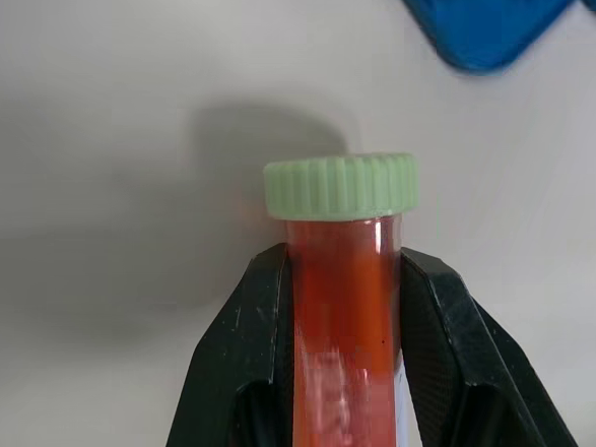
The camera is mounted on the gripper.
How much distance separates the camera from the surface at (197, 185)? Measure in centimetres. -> 9.7 centimeters
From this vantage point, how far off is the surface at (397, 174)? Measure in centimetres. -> 8.0 centimeters
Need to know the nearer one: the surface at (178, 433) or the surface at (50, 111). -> The surface at (178, 433)
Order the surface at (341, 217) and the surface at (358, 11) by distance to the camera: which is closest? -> The surface at (341, 217)
